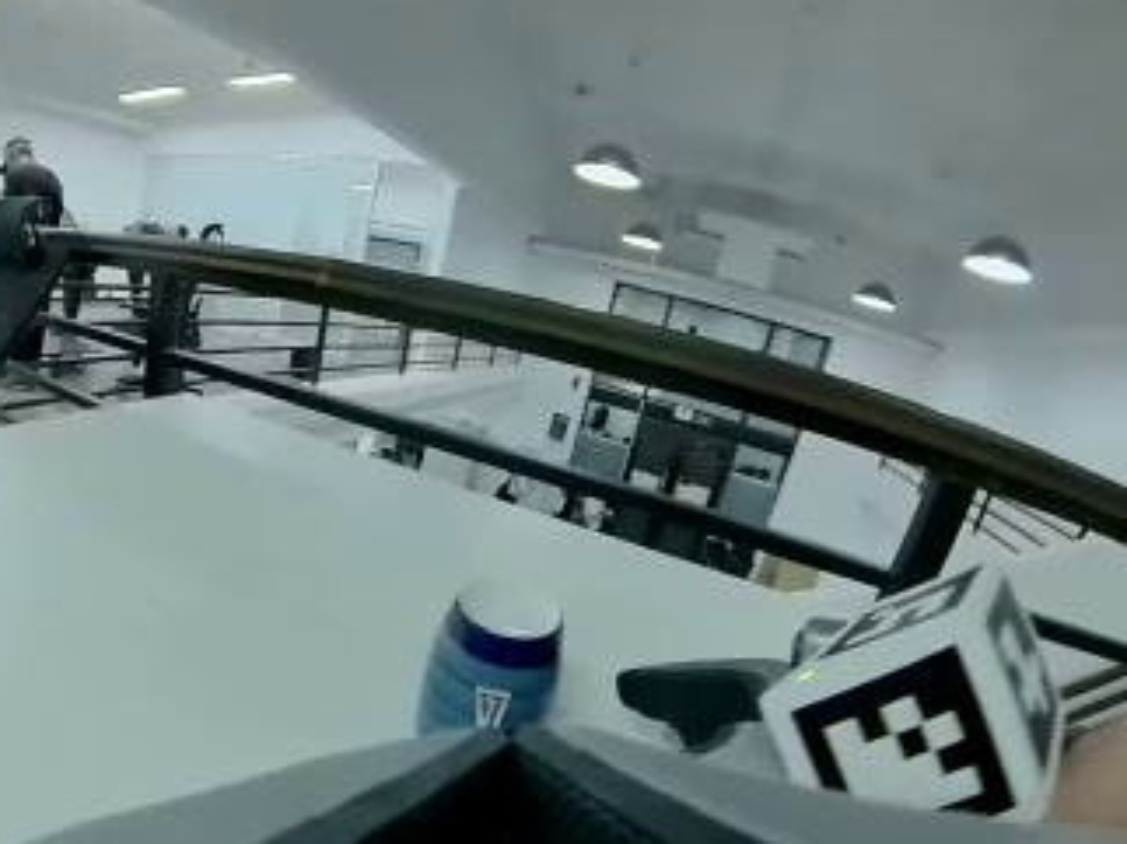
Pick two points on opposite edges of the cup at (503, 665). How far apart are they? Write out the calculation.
True span ≈ 6.6 cm
Edges: (428, 657), (557, 671)
Span in pixels = √((557 - 428)² + (671 - 657)²) = 130 px
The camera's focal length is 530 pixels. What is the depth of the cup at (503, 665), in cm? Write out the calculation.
Distance = focal length × true span / span in pixels = 530 × 6.6 / 130 = 26.9 cm
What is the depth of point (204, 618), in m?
0.331
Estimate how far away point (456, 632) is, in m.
0.260
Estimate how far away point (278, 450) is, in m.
0.644
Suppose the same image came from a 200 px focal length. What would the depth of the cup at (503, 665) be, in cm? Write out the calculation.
Distance = focal length × true span / span in pixels = 200 × 6.6 / 130 = 10.2 cm
